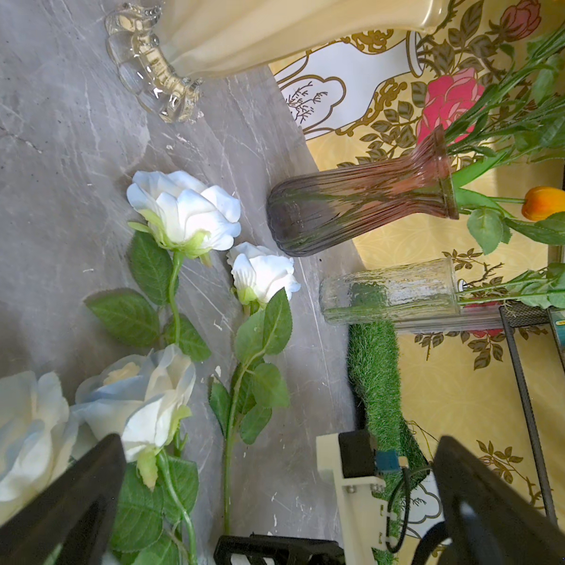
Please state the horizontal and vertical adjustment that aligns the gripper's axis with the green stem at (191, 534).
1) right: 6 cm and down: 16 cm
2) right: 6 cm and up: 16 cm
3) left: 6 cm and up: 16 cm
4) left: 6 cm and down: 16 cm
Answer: 4
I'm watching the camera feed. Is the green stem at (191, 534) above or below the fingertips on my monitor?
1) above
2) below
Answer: 2
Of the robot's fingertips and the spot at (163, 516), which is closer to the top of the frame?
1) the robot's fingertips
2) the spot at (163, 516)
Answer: 1
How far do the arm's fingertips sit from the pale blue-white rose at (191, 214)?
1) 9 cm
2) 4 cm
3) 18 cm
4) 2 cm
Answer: 3
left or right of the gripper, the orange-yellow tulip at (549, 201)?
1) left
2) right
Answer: 2
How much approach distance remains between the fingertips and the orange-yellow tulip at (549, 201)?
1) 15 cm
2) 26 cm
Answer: 2
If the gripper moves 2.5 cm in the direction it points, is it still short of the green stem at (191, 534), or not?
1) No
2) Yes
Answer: 2
